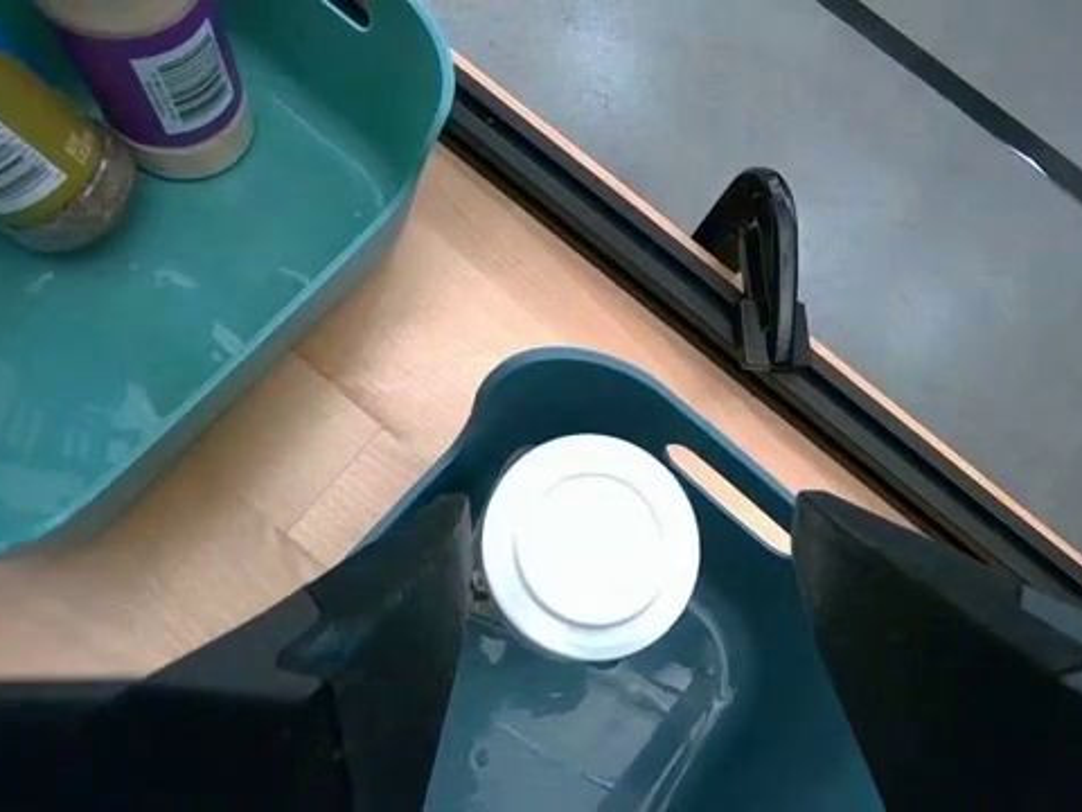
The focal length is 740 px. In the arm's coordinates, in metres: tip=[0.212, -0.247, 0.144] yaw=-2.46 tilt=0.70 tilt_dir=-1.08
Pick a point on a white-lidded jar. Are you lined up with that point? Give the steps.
White-lidded jar: pixel (589, 526)
Spot straight below the gripper: (580, 560)
Error right in the image ≈ 0.002 m
Error up in the image ≈ 0.006 m
Image right, in the arm's axes = (cos(yaw), sin(yaw)) = (cos(-2.46), sin(-2.46)) = (-0.777, -0.630)
Image up, in the arm's axes = (-sin(yaw), cos(yaw)) = (0.630, -0.777)
Move = error right × image right + error up × image up = 0.002 × (-0.777, -0.630) + 0.006 × (0.630, -0.777) = (0.002, -0.006) m
New position = tip + move = (0.212, -0.247) + (0.002, -0.006) = (0.214, -0.253) m
Distance to move = √(0.002² + (-0.006)²) = 0.006 m
Lined up (within 0.02 m)? 0.006 < 0.02, so yes
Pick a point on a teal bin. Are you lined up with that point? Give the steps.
Teal bin: pixel (43, 371)
Spot straight below the gripper: (580, 560)
Error right in the image ≈ -0.160 m
Error up in the image ≈ 0.069 m
Image right, in the arm's axes = (cos(yaw), sin(yaw)) = (cos(-2.46), sin(-2.46)) = (-0.777, -0.630)
Image up, in the arm's axes = (-sin(yaw), cos(yaw)) = (0.630, -0.777)
Move = error right × image right + error up × image up = -0.160 × (-0.777, -0.630) + 0.069 × (0.630, -0.777) = (0.168, 0.047) m
New position = tip + move = (0.212, -0.247) + (0.168, 0.047) = (0.380, -0.200) m
Distance to move = √(0.168² + 0.047²) = 0.174 m
Lined up (within 0.02 m)? 0.174 ≥ 0.02, so no
